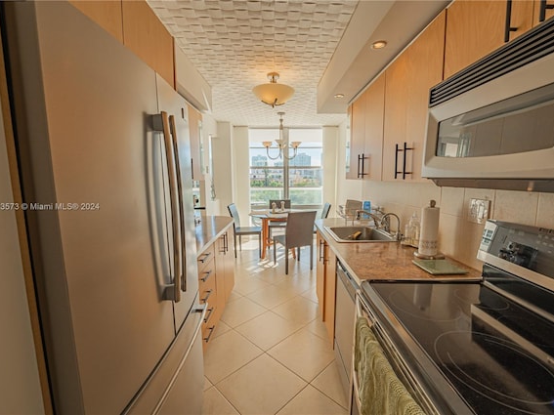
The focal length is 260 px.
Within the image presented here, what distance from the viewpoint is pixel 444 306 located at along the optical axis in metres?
0.99

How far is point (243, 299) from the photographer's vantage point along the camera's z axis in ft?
9.89

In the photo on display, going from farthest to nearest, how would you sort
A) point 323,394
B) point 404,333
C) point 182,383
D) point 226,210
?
1. point 226,210
2. point 323,394
3. point 182,383
4. point 404,333

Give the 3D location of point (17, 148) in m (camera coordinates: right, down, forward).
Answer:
(-0.54, -0.12, 0.56)

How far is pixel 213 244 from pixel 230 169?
3.37 metres

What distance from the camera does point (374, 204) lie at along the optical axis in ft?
9.39

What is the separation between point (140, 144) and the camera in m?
0.86

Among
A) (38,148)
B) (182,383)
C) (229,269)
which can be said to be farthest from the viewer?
(229,269)

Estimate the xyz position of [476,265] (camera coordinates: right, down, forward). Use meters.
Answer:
(1.05, 0.30, 1.30)

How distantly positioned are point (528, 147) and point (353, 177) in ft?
6.54

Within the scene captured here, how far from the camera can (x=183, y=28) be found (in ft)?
6.47

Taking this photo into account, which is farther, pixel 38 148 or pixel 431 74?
pixel 431 74

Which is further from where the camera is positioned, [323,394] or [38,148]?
[323,394]

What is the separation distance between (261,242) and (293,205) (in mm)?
1842

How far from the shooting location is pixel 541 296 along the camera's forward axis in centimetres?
85

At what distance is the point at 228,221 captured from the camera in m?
3.04

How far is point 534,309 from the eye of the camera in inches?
34.5

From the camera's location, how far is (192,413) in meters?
1.33

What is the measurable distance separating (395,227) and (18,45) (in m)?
2.47

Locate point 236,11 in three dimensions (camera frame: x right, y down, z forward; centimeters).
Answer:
(-27, -133, 174)

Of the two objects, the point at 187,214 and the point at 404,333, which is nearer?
the point at 404,333

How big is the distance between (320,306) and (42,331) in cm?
215

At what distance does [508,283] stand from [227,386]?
69.0 inches
